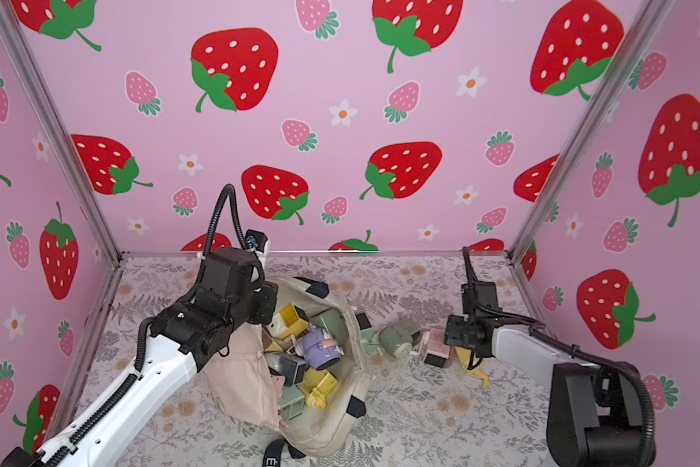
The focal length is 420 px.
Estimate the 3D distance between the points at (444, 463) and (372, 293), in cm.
46.3
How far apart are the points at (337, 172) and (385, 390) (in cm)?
54.9
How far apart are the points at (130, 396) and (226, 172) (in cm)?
74.4
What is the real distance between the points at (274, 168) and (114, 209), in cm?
44.8
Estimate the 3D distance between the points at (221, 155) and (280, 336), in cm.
46.6
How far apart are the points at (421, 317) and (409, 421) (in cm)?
29.3
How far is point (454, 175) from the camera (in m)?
1.081
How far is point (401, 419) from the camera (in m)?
0.921
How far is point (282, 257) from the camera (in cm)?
122.8
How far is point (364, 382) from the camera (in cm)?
80.9
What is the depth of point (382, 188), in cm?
110.8
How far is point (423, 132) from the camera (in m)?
0.995
